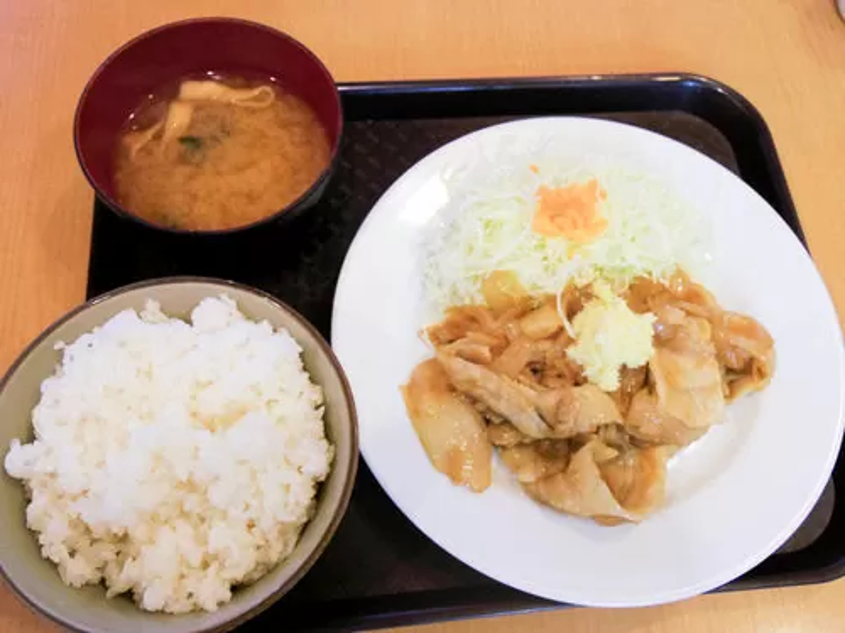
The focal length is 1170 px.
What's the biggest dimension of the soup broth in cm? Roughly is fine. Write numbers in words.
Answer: Nine centimetres.
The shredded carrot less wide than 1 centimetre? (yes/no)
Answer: No.
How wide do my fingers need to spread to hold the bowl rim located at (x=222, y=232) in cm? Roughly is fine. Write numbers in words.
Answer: Eleven centimetres.
